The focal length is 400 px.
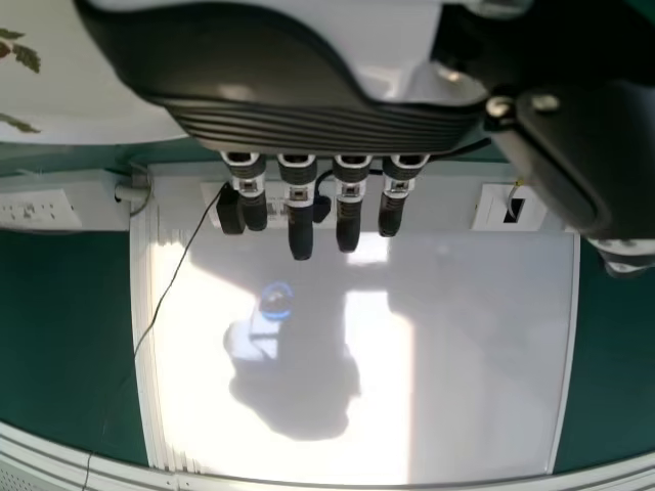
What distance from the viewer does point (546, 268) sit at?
568mm

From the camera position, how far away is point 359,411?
1.877ft

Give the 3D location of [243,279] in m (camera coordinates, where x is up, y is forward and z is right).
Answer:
(-0.070, 0.578, -0.135)

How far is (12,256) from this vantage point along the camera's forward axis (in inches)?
24.01

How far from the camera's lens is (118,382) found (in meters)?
0.596

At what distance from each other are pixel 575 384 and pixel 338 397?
15.64 inches

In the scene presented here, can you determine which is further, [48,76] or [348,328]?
[348,328]

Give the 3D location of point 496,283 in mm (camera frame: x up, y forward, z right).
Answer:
(-78, 569, 243)

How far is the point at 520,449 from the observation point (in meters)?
0.566

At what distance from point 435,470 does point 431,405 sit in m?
0.122

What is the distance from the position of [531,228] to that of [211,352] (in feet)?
1.716

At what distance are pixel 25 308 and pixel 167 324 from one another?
32.4 centimetres

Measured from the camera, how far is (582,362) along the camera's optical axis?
0.566m

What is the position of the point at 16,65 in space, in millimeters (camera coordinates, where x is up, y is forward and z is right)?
(101, 183, -193)

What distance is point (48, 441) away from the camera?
60.0 cm

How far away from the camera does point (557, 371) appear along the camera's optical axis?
0.565m

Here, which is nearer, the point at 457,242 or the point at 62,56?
the point at 62,56

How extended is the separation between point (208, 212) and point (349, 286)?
0.756 ft

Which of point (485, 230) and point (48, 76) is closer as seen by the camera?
point (48, 76)

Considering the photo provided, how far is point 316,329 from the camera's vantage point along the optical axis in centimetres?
57.5

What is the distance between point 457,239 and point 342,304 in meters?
0.193
